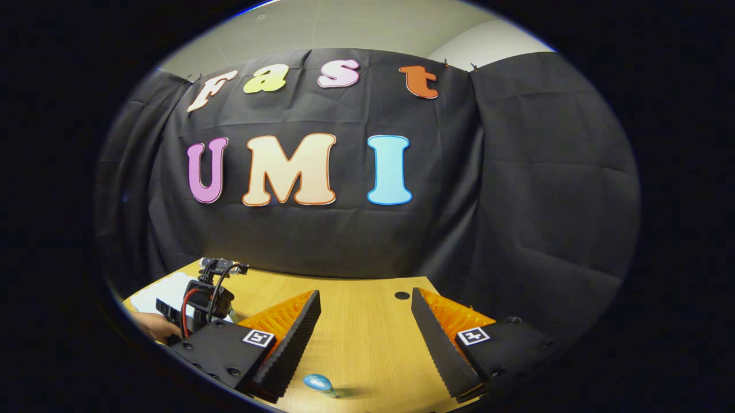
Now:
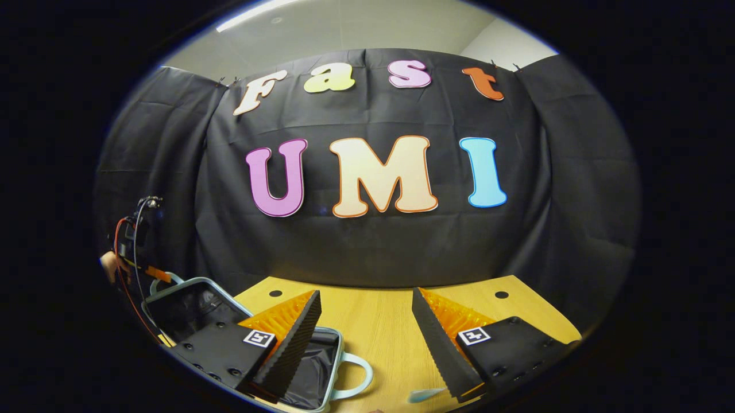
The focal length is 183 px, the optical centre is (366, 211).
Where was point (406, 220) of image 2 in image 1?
[305, 212]
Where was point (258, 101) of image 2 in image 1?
[206, 100]
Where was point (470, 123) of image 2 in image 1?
[386, 121]
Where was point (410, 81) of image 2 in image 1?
[336, 80]
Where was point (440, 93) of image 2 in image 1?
[363, 91]
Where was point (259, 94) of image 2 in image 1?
[210, 93]
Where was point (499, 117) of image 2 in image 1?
[424, 115]
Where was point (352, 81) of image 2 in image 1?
[283, 82]
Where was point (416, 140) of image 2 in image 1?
[322, 137]
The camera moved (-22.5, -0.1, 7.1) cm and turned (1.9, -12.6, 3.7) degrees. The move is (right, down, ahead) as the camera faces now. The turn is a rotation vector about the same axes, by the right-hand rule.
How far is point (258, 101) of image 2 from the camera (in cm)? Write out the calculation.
In image 1: (206, 100)
Lens distortion: too large to triangulate
Depth by eye ≈ 61.3 cm
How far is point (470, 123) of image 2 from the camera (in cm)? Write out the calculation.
In image 1: (386, 121)
Lens distortion: too large to triangulate
Depth by eye ≈ 58.5 cm
